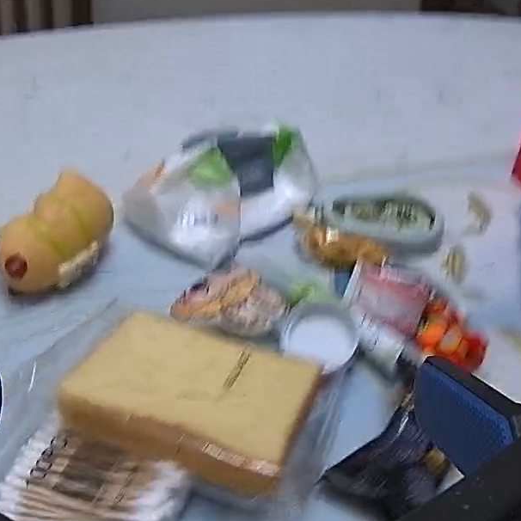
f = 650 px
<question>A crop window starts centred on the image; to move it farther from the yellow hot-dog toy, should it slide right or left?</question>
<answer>right</answer>
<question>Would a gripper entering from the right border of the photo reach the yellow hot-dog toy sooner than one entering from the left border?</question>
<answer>no</answer>
